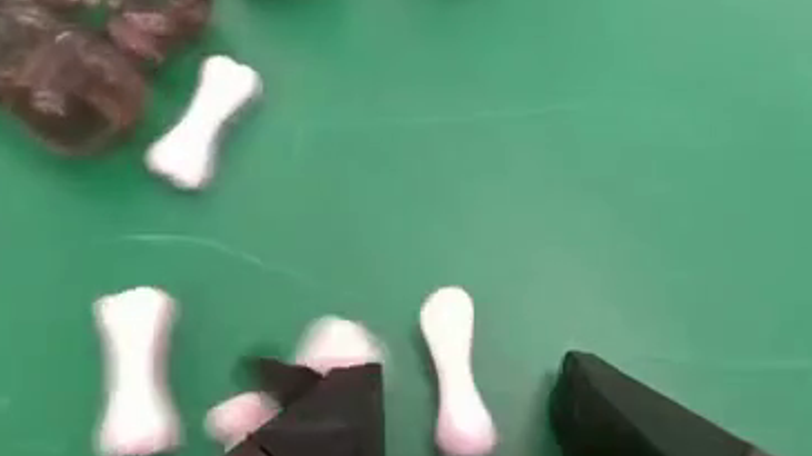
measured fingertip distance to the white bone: 0.005 metres.
